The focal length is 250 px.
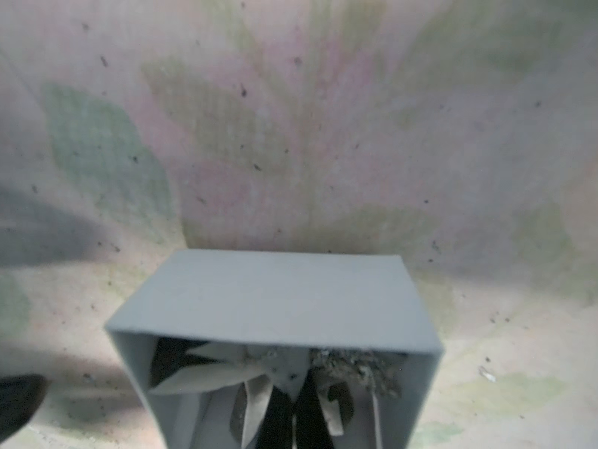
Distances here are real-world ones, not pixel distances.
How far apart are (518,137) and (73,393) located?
0.21m

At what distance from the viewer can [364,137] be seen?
0.245 feet

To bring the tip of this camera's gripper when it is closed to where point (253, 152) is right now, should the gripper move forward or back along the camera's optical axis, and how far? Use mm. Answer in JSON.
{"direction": "back", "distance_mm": 17}

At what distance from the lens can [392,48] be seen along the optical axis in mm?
67

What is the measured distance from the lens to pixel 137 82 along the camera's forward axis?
0.225ft

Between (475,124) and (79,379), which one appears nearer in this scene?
(475,124)

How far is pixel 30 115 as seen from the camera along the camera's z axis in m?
0.07

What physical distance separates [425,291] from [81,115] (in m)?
0.12

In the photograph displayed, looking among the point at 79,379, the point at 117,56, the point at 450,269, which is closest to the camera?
the point at 117,56

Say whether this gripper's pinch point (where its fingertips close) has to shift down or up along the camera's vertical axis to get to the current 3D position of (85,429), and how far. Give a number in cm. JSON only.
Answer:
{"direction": "down", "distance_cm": 5.1}

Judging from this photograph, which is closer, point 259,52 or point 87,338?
point 259,52

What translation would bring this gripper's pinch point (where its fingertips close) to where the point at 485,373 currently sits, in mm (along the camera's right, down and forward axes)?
(84, 7, 18)

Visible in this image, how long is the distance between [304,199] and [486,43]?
5.9cm

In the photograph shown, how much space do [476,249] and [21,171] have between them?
5.98 inches

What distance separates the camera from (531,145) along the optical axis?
76mm

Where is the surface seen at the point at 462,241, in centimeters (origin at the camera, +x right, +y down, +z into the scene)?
(5.5, 0.6, 8.7)

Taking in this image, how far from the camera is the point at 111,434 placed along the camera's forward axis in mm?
131

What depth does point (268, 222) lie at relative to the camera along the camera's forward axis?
0.08 m

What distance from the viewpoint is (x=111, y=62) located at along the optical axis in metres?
0.07

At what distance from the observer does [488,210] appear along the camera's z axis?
83mm

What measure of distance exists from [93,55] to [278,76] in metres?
0.05

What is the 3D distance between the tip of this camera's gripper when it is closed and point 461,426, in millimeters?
98

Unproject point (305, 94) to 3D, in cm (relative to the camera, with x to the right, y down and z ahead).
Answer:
(0.2, -3.3, 7.1)

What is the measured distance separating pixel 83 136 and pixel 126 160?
0.52 inches

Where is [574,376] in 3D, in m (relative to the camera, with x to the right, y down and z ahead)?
(0.119, 0.061, 0.112)

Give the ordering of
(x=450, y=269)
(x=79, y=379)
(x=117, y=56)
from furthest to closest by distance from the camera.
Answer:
(x=79, y=379) > (x=450, y=269) > (x=117, y=56)

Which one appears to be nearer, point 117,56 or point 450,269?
point 117,56
